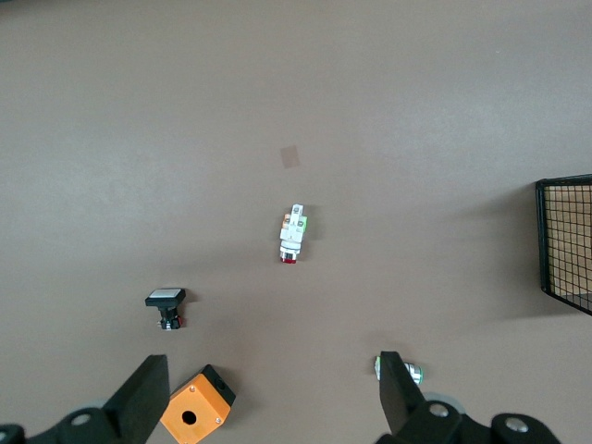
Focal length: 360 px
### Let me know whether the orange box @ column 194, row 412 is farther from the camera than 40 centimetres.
yes

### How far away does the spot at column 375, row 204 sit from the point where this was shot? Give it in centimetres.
51.3 centimetres

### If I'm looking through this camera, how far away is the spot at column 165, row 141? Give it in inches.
21.0 inches

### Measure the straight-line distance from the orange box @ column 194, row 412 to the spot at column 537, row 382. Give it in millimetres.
497 millimetres

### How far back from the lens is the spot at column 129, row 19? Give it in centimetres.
51.9 centimetres

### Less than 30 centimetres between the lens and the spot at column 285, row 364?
no

